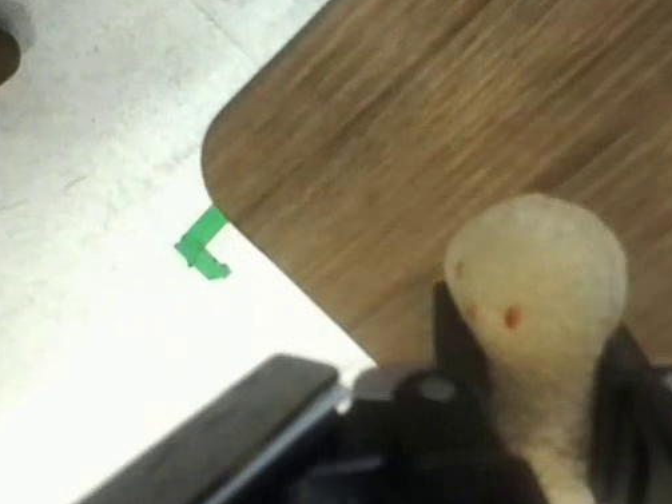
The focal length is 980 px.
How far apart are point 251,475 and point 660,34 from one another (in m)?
0.126

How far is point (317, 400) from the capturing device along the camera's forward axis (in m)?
0.123

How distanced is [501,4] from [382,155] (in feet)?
0.128

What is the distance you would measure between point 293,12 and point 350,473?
0.814m

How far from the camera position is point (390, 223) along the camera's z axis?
21.1 centimetres

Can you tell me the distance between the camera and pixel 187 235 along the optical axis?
996 mm

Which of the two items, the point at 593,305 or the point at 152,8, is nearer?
the point at 593,305

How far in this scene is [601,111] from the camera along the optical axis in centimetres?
19.5

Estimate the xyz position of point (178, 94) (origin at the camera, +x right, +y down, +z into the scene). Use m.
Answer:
(-0.151, -0.152, 0.945)

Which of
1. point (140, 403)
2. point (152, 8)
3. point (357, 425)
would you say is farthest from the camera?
point (140, 403)

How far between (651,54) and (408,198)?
57 millimetres

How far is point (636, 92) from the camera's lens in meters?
0.193

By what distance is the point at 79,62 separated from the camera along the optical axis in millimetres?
949

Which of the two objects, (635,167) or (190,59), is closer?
(635,167)

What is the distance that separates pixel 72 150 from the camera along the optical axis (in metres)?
0.983

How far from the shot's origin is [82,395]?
3.567 ft

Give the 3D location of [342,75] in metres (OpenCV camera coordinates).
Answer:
(0.001, -0.036, 0.200)
